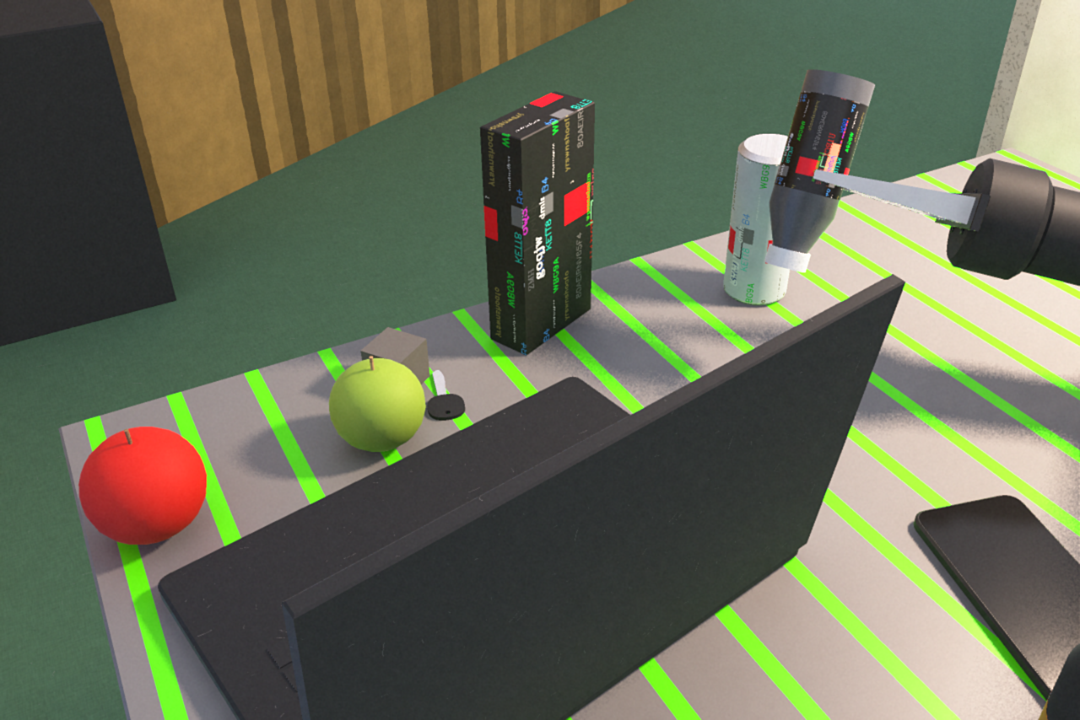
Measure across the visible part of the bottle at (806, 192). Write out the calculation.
Physical size ≈ 13.5 cm
Opposite edges: (784, 267), (842, 74)
Size in the image = √((842 − 784)² + (267 − 74)²) = 202 px
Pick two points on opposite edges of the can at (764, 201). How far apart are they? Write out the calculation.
Physical size ≈ 14.0 cm
Opposite edges: (753, 305), (772, 134)
Size in the image = √((772 − 753)² + (305 − 134)²) = 172 px
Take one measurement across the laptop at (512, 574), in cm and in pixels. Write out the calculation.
Physical size ≈ 36.3 cm
Opposite edges: (232, 712), (859, 404)
Size in the image = √((859 − 232)² + (712 − 404)²) = 699 px
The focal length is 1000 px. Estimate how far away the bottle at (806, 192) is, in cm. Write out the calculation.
Distance = focal length × physical size / size in the image = 1000 × 13.5 / 202 = 66.8 cm
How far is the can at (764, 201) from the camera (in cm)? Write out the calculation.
Distance = focal length × physical size / size in the image = 1000 × 14.0 / 172 = 81.4 cm
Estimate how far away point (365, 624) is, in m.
0.35
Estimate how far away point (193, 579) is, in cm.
58.7
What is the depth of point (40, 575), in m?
1.87
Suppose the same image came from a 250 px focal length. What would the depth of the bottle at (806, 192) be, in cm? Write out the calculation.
Distance = focal length × physical size / size in the image = 250 × 13.5 / 202 = 16.7 cm
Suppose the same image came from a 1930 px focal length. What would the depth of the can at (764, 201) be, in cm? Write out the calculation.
Distance = focal length × physical size / size in the image = 1930 × 14.0 / 172 = 157.1 cm
